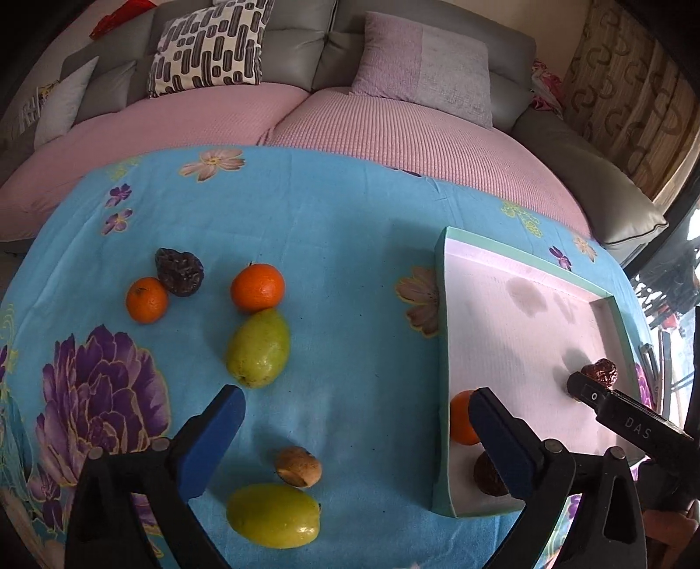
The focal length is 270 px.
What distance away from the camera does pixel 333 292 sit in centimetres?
20.8

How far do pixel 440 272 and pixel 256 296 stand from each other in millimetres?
144

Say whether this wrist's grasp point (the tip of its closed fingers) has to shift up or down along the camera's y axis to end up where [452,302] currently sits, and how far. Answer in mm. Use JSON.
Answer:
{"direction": "up", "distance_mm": 40}

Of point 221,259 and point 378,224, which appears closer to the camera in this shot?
point 221,259

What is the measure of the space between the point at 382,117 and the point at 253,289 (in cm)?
47.4

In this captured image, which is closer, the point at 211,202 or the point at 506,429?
the point at 506,429

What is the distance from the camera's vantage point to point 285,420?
0.496 ft

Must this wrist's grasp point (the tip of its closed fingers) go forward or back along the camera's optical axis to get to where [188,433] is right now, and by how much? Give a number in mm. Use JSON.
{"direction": "back", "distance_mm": 62}

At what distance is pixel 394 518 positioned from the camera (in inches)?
5.03

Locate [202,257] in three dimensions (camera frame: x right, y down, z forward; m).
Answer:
(-0.131, -0.044, 0.202)

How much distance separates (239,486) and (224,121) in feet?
1.821

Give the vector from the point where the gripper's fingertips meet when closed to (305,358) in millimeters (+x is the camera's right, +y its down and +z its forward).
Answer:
(-33, -1, 45)

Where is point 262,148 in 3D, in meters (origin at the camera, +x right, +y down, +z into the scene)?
(-0.125, -0.217, 0.302)

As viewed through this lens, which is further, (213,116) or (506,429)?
(213,116)

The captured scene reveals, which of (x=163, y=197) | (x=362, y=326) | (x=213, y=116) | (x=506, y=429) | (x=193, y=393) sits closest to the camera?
(x=506, y=429)

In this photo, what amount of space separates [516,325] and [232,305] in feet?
0.810

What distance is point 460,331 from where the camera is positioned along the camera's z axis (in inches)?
8.15

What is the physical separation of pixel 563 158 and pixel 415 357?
813mm

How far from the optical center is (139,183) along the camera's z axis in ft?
0.769

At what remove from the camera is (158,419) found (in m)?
0.129

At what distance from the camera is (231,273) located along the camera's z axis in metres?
0.200

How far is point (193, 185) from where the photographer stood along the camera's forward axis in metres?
0.245

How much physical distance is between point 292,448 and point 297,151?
0.337m

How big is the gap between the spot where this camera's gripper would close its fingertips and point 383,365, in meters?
0.057

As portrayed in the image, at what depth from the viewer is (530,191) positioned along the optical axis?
411mm

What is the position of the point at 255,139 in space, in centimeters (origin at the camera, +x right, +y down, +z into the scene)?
(-18.0, -30.6, 39.2)

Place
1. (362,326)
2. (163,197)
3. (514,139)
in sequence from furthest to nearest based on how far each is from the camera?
(514,139)
(163,197)
(362,326)
